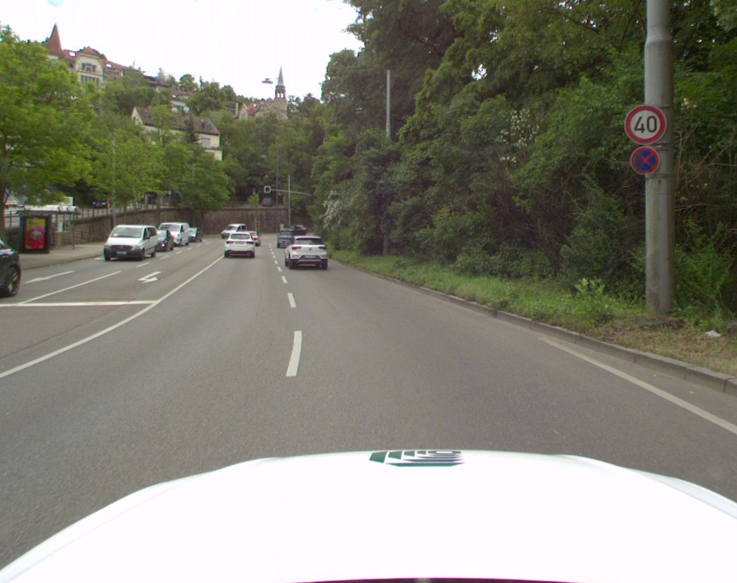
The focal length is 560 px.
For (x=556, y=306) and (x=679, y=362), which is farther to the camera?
(x=556, y=306)

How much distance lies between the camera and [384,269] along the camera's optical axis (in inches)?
855

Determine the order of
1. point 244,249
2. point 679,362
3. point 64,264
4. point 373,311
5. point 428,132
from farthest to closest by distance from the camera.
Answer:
point 244,249 → point 64,264 → point 428,132 → point 373,311 → point 679,362

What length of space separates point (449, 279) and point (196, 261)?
20.1 meters

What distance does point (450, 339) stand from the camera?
335 inches

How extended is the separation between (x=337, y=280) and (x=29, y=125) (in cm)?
1446

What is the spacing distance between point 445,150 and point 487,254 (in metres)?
5.06

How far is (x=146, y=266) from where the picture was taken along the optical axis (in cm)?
2767

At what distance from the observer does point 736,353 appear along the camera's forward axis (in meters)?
6.24

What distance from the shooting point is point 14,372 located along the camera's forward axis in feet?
24.5

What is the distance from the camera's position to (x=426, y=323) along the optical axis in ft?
32.8

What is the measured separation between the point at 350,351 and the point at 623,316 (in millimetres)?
4097

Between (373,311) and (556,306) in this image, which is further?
(373,311)

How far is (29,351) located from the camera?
878cm

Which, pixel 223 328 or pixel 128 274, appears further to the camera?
pixel 128 274

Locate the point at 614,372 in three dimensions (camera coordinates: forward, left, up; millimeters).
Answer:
(6141, -2739, -883)

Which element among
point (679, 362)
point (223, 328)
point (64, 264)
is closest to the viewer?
point (679, 362)

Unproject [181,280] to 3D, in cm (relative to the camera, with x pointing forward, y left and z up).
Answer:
(2047, 656, 44)

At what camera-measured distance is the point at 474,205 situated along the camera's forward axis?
16.8 m

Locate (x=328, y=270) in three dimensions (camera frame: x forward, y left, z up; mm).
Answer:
(25827, 1738, 1011)

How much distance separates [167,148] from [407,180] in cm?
4262

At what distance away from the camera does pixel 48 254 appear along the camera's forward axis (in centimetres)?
3334

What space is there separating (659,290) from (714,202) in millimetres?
1617
